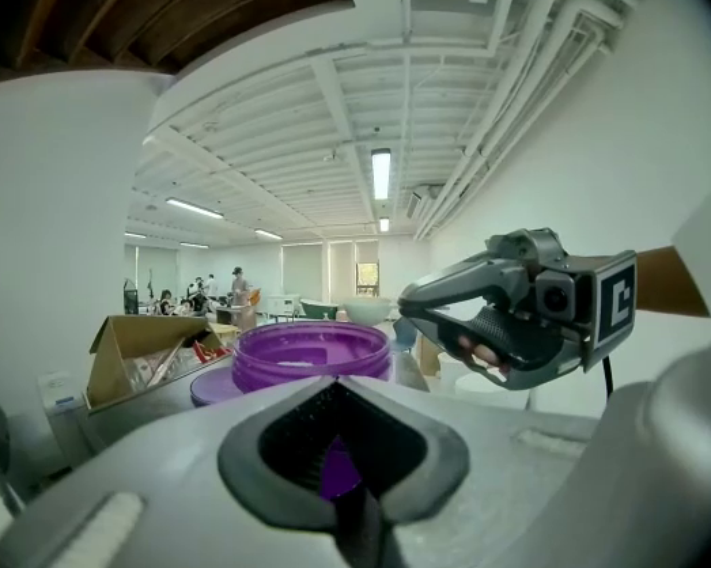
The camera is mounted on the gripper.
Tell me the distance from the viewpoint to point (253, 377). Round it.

Measured from the camera, point (253, 377) is 14 centimeters away.

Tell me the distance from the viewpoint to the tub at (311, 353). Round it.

Measured from the camera, the tub at (311, 353) is 28 centimeters away.

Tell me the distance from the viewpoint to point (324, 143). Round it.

Measured from the camera, point (324, 143) is 200 centimeters away.

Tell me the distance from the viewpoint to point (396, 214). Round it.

Measured from the camera, point (396, 214) is 437 centimeters away.

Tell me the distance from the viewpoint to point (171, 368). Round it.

Measured from the camera, point (171, 368) is 54 centimeters away.

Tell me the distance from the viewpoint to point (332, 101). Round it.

Measured from the camera, point (332, 101) is 120 centimeters away.

